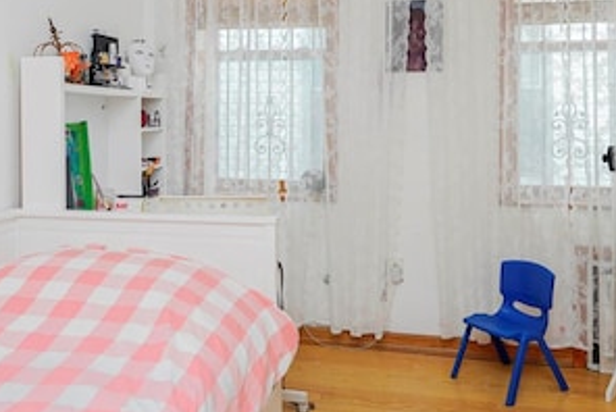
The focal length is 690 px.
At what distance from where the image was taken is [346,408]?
10.1ft

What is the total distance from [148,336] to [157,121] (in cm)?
215

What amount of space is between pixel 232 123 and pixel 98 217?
4.48 feet

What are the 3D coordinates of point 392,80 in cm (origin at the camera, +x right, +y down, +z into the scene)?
(42, -65, 360)

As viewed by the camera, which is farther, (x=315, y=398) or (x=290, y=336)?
(x=315, y=398)

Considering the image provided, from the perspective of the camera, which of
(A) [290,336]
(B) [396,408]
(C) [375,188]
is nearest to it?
(A) [290,336]

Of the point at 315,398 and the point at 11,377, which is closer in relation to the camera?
the point at 11,377

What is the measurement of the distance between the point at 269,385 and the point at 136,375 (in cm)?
63

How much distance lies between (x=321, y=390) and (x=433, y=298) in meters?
0.88

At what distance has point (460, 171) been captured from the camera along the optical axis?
11.8 ft

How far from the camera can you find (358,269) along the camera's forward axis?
3.72 metres

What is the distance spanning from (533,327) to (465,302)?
1.54ft

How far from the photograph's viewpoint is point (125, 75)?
3202 millimetres

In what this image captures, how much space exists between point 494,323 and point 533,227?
0.57 meters

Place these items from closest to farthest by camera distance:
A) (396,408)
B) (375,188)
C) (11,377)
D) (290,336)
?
(11,377) → (290,336) → (396,408) → (375,188)

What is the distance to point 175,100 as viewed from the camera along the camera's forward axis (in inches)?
146

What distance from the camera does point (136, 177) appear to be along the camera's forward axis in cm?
333

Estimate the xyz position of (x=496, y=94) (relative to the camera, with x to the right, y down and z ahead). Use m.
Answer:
(0.92, -0.56, 3.54)

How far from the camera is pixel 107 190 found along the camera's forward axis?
3.21 meters

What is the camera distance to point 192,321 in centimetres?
181

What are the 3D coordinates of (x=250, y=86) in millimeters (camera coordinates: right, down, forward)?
(-309, -640, 3639)

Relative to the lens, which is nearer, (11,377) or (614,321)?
(11,377)

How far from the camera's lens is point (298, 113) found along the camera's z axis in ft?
12.0
